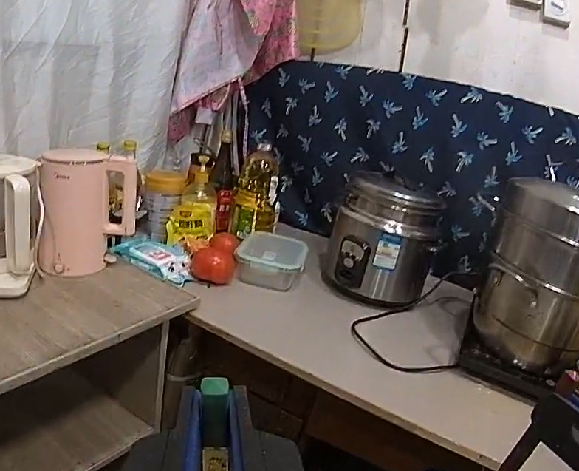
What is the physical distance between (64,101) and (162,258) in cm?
41.5

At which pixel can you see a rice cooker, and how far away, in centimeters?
(384, 237), 93.1 centimeters

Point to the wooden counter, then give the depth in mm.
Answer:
(7, 341), 561 mm

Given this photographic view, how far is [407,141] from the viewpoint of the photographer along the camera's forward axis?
116.2cm

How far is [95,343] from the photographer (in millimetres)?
618

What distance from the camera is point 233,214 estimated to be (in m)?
1.158

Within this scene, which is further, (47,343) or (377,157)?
(377,157)

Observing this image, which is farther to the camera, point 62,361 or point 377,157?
point 377,157

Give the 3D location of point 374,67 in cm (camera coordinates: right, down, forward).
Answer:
(26.1, -49.1, 126.1)

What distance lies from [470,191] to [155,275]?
0.798 metres

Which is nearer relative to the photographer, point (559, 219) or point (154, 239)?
point (559, 219)

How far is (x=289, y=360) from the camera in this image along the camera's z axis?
2.415 feet

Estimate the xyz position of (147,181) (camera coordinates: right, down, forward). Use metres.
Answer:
(-0.333, -0.132, 1.037)

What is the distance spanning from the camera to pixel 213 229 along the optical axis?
1.062 metres

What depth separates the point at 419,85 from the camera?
1.111 m

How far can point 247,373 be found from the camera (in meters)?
0.932

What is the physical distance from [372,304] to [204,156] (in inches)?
22.13

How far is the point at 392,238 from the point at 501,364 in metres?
0.337

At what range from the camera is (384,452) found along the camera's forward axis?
2.439 ft
